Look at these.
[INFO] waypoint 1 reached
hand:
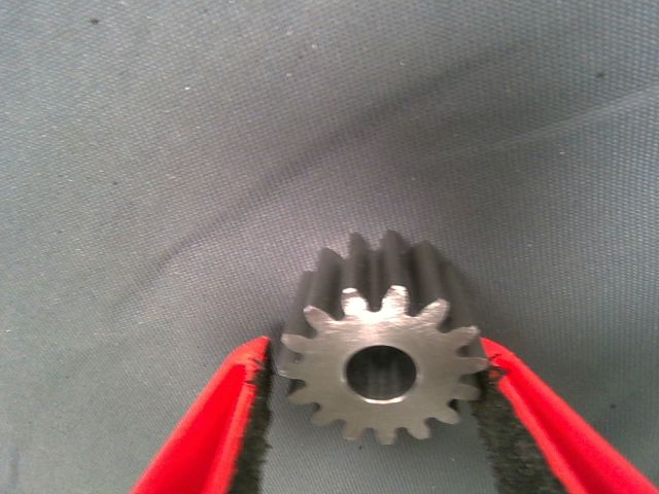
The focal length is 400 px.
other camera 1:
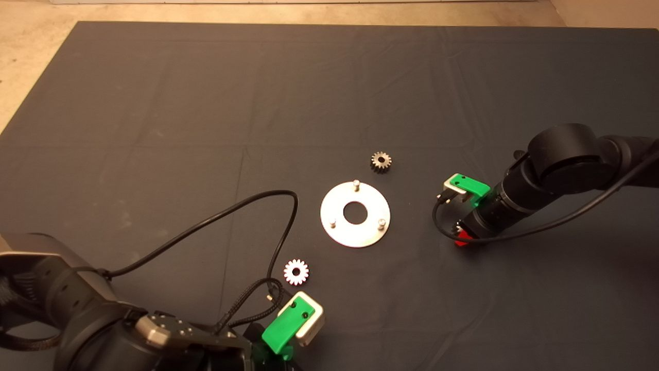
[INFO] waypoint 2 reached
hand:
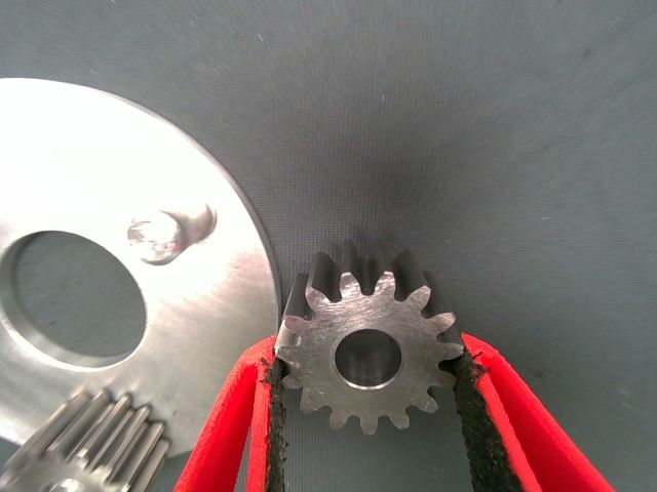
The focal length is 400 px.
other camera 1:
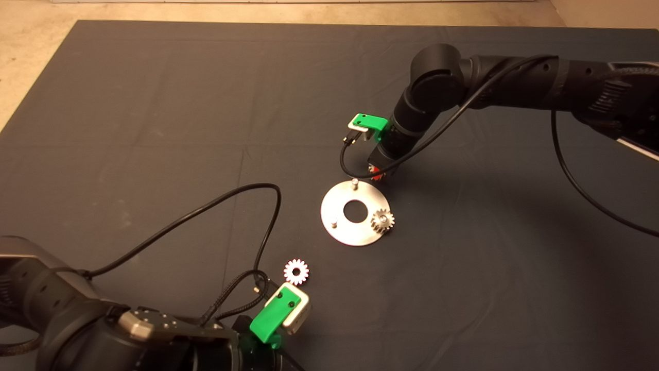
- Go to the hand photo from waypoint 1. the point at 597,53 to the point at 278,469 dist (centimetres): 14.6
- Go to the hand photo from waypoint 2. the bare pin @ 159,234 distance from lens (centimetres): 9.5
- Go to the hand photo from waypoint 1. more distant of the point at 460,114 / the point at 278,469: point at 278,469
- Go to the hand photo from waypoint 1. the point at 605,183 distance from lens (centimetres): 8.4
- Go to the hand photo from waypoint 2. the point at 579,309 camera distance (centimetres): 13.4
